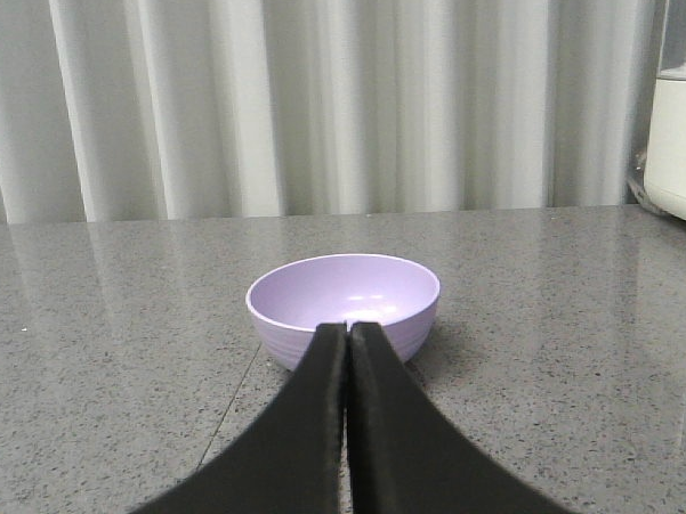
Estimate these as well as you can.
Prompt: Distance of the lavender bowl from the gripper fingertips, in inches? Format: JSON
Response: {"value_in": 12.8}

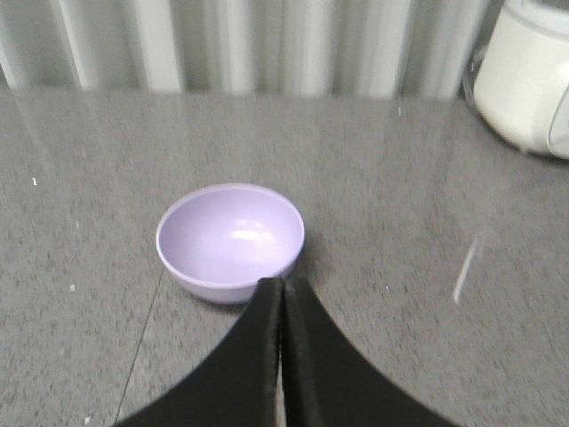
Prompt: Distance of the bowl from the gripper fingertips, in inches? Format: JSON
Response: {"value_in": 13.1}

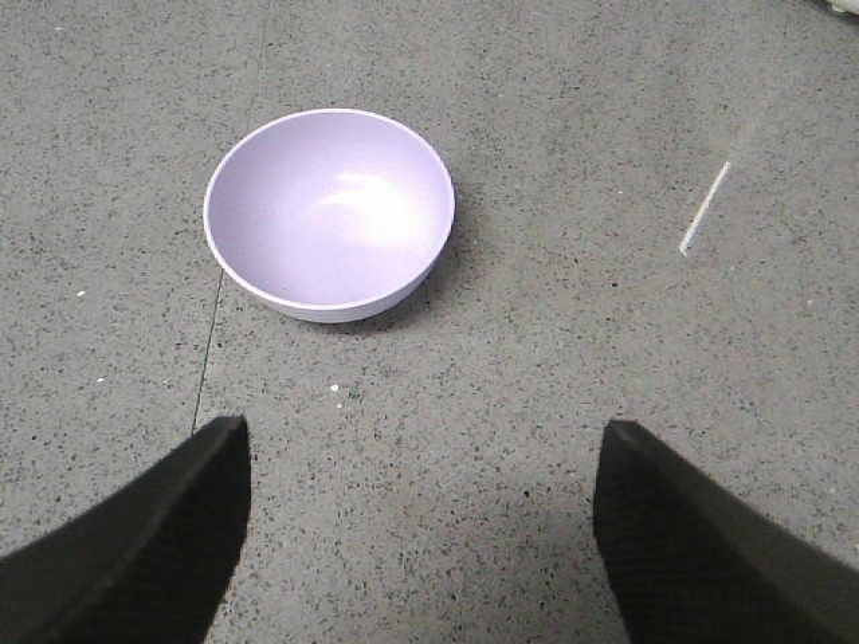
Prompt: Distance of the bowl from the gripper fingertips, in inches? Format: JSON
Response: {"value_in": 12.0}

